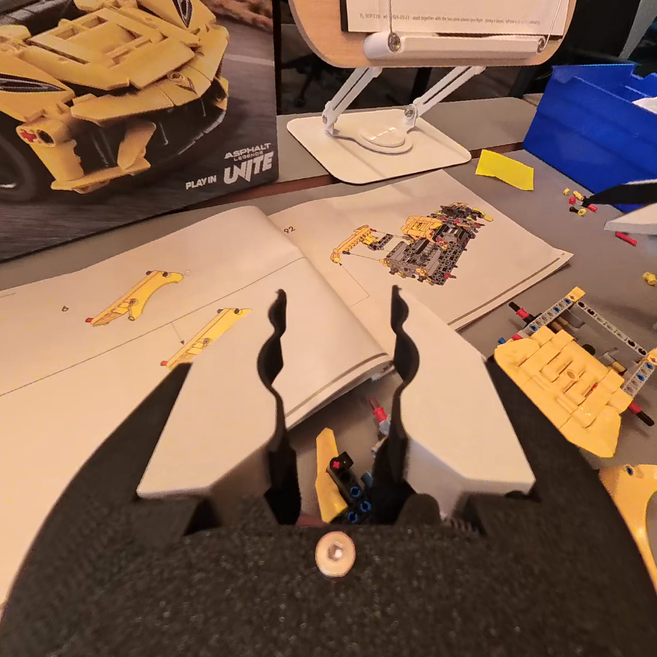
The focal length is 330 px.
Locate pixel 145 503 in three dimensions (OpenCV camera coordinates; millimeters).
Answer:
(-32, 31, 62)

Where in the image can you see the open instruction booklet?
[75,376]

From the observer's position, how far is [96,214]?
10.78 inches

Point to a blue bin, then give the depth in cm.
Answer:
(616, 131), 38.9 cm

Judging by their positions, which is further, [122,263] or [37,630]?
[122,263]

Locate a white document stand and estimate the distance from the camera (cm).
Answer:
(376, 140), 43.3 cm

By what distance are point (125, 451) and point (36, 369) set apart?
194 millimetres

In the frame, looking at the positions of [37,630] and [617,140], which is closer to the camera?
[37,630]

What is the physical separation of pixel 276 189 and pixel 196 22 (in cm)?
14.6

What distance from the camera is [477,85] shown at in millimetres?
2800

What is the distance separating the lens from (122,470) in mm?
68

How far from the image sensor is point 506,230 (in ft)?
1.174

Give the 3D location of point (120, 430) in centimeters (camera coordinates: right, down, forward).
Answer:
(-4.5, 2.2, 7.6)

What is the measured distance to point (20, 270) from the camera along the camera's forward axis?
0.843 feet

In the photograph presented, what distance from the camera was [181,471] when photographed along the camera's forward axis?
2.63 inches

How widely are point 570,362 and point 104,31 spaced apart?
1.117ft

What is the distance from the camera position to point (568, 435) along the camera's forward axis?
0.504ft

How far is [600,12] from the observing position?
0.996 m

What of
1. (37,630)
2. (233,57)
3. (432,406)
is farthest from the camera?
(233,57)

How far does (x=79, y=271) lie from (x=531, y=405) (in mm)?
302
